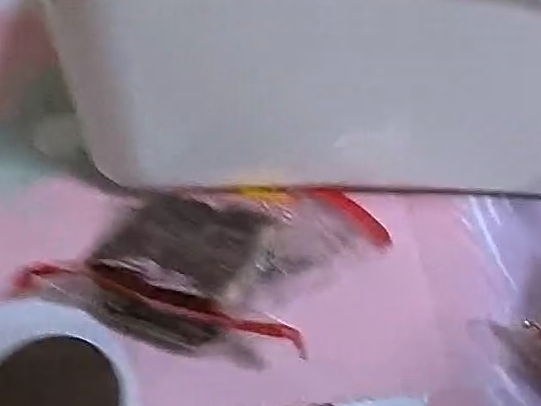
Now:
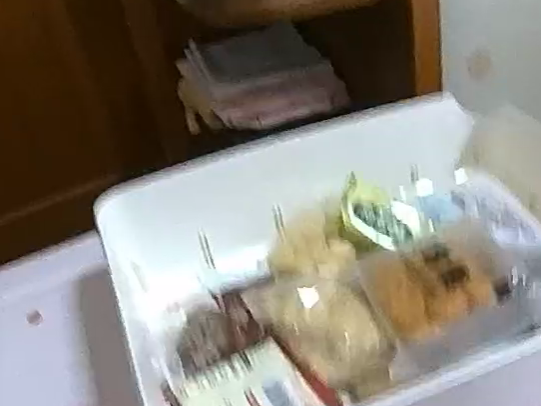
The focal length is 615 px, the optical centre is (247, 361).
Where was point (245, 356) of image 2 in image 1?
out of view
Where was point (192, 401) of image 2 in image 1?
out of view
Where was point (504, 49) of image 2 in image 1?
out of view
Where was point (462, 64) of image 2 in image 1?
out of view
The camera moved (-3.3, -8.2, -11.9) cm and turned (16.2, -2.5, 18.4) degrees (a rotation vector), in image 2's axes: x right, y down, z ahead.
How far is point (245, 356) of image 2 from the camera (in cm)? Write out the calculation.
Same point in image 1: out of view, so can't triangulate
Estimated depth ~ 34.8 cm
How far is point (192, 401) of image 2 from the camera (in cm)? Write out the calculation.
Same point in image 1: out of view, so can't triangulate
Estimated depth ~ 33.2 cm
